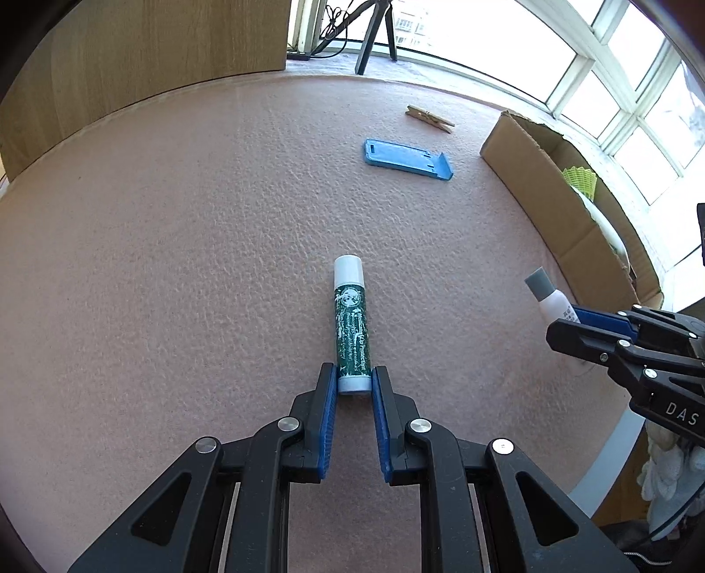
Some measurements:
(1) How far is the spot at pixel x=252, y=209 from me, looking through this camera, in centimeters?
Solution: 16.2 centimeters.
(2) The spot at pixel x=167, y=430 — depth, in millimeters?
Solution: It's roughly 99 millimeters from the lens.
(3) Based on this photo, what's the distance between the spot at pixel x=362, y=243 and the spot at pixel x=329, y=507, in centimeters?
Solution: ~14.9 centimeters
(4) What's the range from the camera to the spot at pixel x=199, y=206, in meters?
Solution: It's roughly 0.155 meters from the lens.
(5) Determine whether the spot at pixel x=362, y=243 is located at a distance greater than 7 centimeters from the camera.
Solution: Yes.
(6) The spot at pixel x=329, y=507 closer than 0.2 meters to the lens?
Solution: Yes.
